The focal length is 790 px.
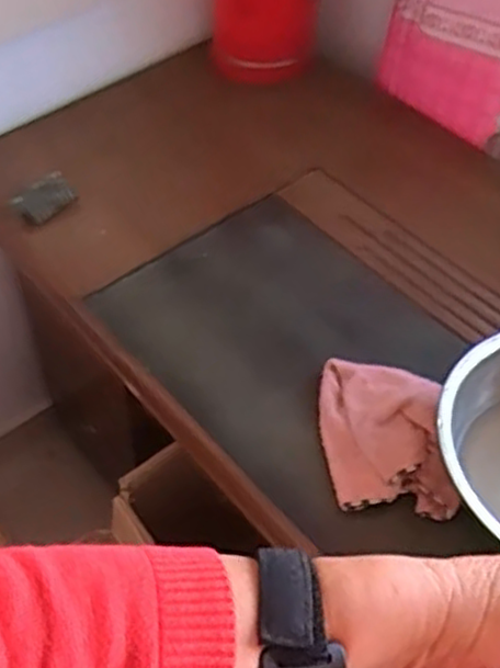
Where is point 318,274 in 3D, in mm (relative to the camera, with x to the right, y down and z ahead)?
(76, -67, 913)

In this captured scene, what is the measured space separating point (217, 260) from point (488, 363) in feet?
1.049

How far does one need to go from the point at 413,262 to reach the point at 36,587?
30.87 inches

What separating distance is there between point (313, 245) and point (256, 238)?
6.8 cm

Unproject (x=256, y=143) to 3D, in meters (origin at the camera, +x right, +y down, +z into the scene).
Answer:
(0.006, -0.244, 1.019)

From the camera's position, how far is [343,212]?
101.6cm

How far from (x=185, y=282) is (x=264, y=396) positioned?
6.63 inches

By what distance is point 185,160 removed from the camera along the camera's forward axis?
0.998 meters

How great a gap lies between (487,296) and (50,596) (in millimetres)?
819

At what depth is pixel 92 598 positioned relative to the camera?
11.79 inches

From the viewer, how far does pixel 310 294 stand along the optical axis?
88.8cm

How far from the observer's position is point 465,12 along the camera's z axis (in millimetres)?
983

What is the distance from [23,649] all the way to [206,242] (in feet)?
2.280

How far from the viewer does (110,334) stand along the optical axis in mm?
878

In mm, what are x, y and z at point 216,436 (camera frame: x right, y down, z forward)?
(-36, 105, 817)

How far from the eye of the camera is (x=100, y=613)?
29.7 cm

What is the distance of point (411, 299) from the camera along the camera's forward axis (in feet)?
3.081

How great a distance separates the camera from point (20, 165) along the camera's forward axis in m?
1.104
